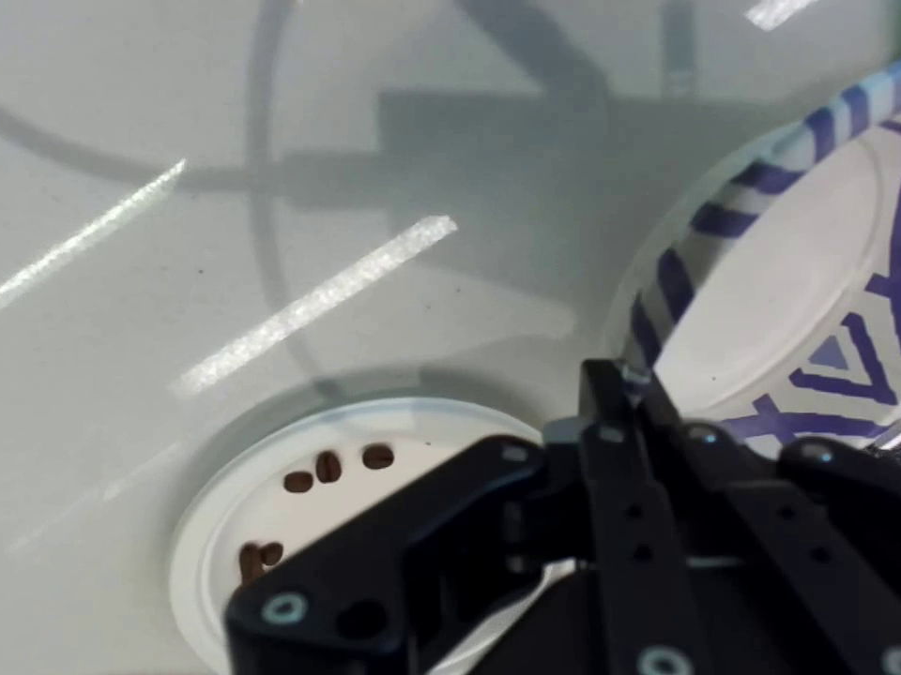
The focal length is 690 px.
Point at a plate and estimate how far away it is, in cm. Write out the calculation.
Location: (284, 493)
Edges: (172, 609), (452, 400)
Apparent size = √((452 − 172)² + (609 − 400)²) = 349 px
Physical size ≈ 11.9 cm
Distance from the camera = focal length × physical size ÷ apparent size = 690 × 11.9 ÷ 349 = 23.5 cm
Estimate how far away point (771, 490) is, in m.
0.103
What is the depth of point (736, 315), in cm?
22.1
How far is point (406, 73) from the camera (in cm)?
17.5
